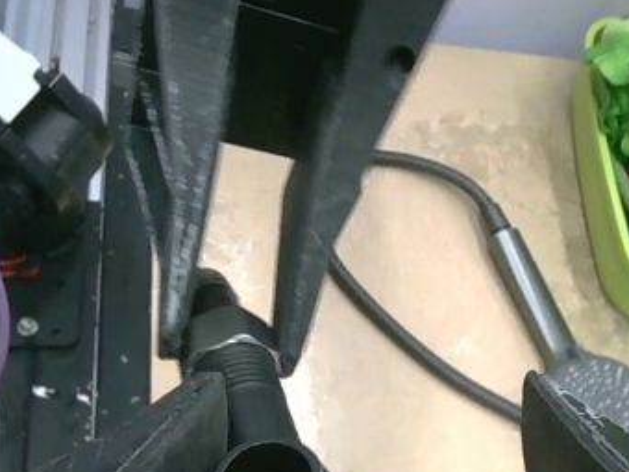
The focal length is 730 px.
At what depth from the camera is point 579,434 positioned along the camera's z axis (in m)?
0.101

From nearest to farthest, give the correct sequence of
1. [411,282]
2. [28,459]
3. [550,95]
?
1. [28,459]
2. [411,282]
3. [550,95]

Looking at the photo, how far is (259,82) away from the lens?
213 mm

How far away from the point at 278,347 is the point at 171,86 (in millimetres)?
65

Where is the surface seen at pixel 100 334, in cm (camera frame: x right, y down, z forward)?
(-16.0, 7.5, 56.0)

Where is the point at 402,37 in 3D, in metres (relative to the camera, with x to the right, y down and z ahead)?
(0.021, -0.046, 0.175)

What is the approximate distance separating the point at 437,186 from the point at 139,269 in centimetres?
28.6

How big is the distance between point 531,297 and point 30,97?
1.358ft

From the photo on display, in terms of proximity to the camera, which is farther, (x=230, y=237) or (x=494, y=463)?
(x=230, y=237)

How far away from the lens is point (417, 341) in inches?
23.24

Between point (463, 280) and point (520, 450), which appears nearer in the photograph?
point (520, 450)

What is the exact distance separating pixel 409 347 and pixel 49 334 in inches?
10.81

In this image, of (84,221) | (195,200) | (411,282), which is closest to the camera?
(195,200)

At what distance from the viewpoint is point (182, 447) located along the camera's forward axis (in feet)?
0.357

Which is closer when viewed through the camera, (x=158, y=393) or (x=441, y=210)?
(x=158, y=393)

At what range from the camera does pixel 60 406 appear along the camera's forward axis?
20.50 inches

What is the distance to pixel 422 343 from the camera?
603 mm

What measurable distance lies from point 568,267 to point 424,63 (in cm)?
26.9

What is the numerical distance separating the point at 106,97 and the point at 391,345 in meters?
0.337

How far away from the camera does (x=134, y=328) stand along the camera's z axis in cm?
56.7

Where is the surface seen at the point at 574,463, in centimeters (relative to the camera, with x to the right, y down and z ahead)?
(3.7, 3.2, 9.8)

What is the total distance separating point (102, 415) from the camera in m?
0.526

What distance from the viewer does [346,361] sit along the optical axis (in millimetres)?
581
